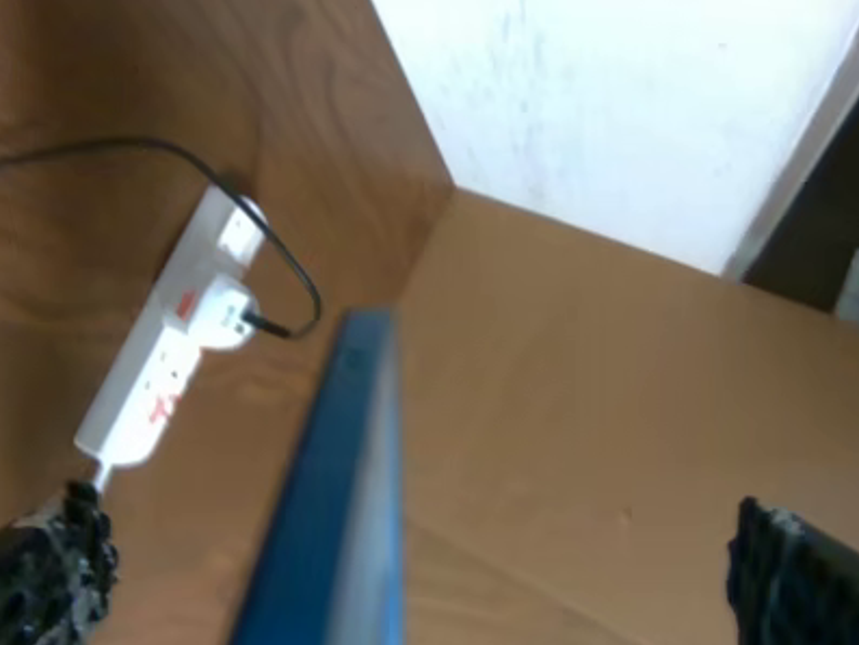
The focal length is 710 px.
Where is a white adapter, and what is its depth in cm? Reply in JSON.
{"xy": [191, 323], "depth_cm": 45.7}
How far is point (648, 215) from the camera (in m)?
0.76
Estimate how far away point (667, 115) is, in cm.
55.8
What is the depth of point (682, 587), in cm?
72.5
